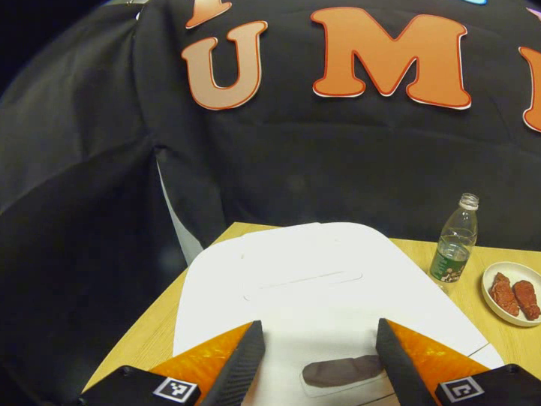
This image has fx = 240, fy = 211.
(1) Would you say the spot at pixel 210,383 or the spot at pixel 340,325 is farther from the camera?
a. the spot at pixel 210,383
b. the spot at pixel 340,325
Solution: b
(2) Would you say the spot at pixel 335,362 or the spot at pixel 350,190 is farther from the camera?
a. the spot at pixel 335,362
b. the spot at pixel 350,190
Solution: b
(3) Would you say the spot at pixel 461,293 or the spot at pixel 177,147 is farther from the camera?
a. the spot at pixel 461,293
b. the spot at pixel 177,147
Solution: b
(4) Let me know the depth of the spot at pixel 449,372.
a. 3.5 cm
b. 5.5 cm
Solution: b
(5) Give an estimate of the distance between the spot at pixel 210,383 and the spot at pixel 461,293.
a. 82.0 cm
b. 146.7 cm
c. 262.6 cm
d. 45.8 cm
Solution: d
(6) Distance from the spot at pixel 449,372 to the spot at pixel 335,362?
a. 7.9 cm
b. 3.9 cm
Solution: a
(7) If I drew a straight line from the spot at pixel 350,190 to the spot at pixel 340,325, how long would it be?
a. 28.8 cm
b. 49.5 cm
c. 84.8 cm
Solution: b
